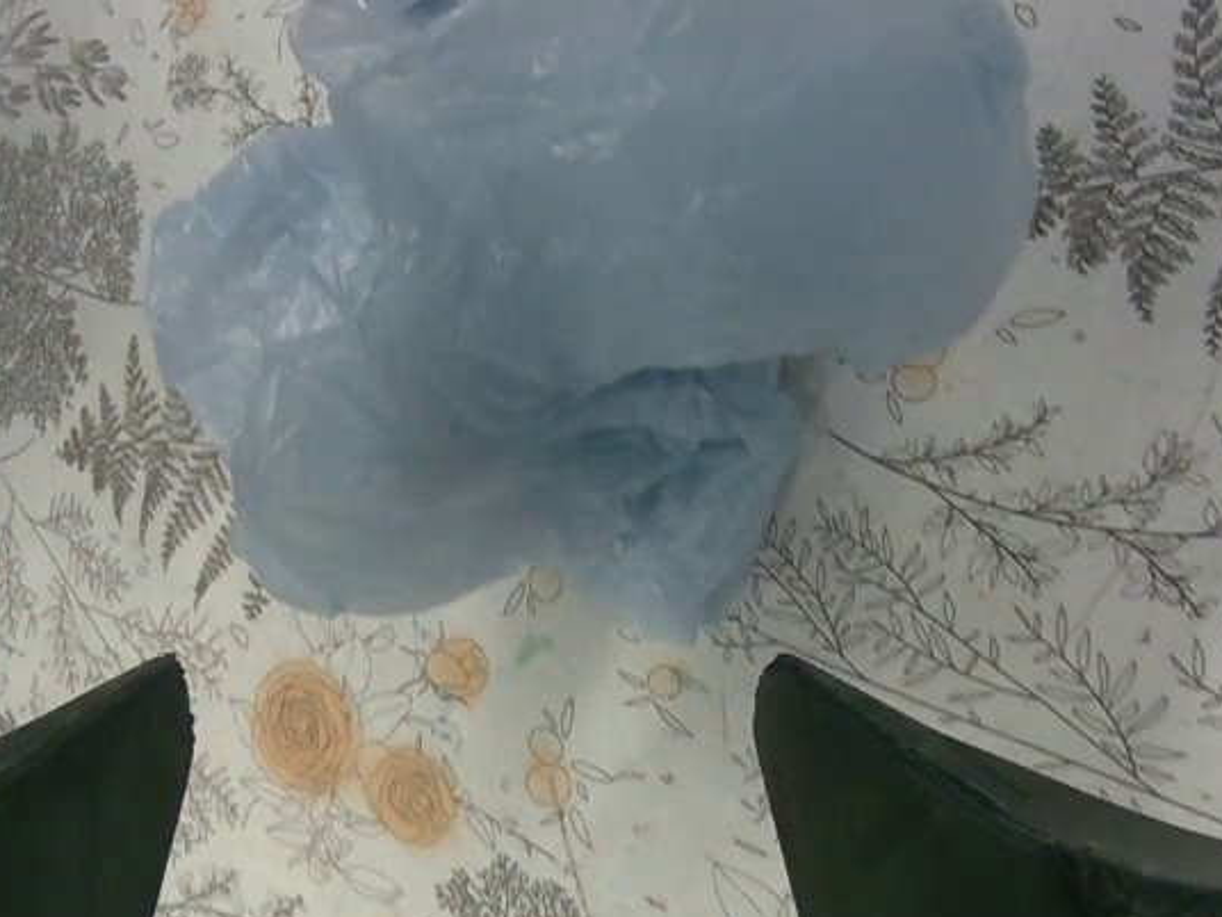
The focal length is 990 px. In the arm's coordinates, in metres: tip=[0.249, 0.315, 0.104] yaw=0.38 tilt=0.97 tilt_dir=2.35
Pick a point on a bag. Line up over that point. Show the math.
Bag: pixel (596, 297)
Going straight down, the gripper lands at: (679, 631)
Error right in the image ≈ 0.021 m (measured parallel to the ground, though from here the point appears left of the landing spot)
Error up in the image ≈ 0.055 m
Image right, in the arm's axes = (cos(yaw), sin(yaw)) = (cos(0.38), sin(0.38)) = (0.929, 0.371)
Image up, in the arm's axes = (-sin(yaw), cos(yaw)) = (-0.371, 0.929)
Move = error right × image right + error up × image up = 0.021 × (0.929, 0.371) + 0.055 × (-0.371, 0.929) = (-0.001, 0.059) m
New position = tip + move = (0.249, 0.315) + (-0.001, 0.059) = (0.248, 0.374) m
Distance to move = √((-0.001)² + 0.059²) = 0.059 m
Lined up already (within 0.02 m)? 0.059 ≥ 0.02, so no
